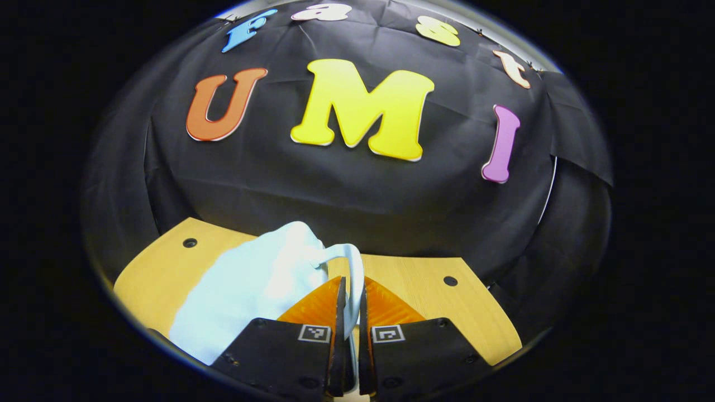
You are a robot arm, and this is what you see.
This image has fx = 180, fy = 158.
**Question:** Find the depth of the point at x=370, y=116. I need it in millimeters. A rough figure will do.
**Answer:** about 383 mm

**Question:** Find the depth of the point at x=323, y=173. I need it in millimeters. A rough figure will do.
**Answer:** about 432 mm

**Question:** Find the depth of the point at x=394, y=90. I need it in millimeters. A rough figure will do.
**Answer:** about 357 mm

